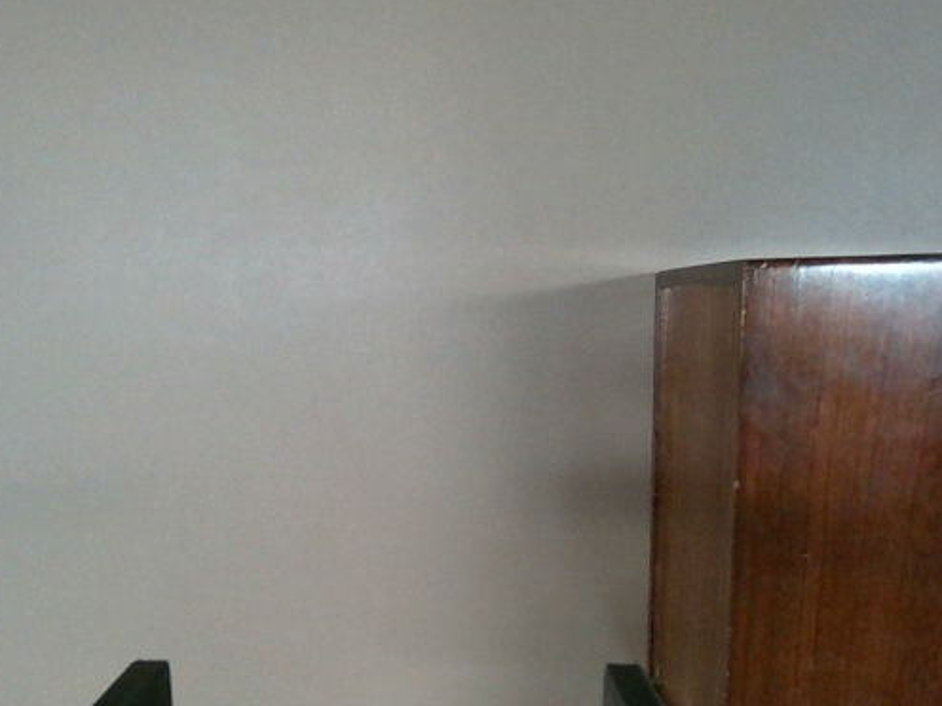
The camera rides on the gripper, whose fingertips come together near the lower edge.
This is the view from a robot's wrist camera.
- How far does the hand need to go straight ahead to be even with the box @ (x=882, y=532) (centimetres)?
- 21.1 centimetres
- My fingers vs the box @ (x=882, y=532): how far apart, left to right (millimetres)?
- 240 millimetres right
